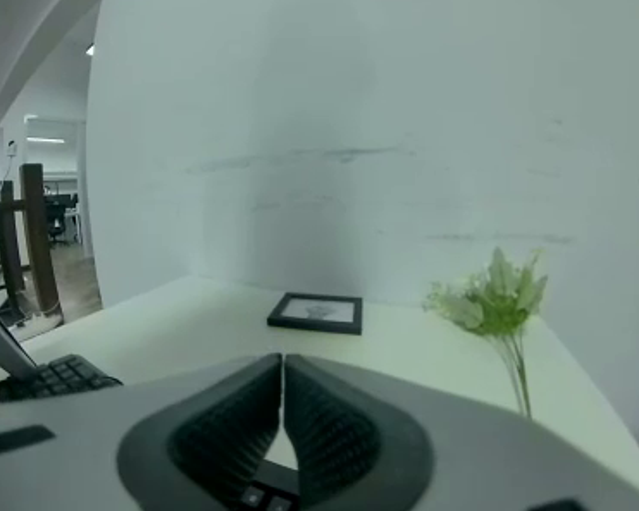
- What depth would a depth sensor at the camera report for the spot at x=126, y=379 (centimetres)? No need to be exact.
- 26 cm
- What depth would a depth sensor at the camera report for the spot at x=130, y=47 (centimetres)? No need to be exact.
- 55 cm
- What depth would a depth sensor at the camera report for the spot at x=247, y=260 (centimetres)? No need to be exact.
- 58 cm
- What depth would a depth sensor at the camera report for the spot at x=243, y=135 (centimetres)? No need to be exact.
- 52 cm
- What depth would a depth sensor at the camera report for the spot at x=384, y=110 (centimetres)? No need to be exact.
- 43 cm
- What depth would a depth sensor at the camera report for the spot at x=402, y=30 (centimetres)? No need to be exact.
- 38 cm
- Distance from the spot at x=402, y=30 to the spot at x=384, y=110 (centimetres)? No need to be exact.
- 17 cm
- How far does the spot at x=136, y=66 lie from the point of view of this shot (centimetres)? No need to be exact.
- 56 cm
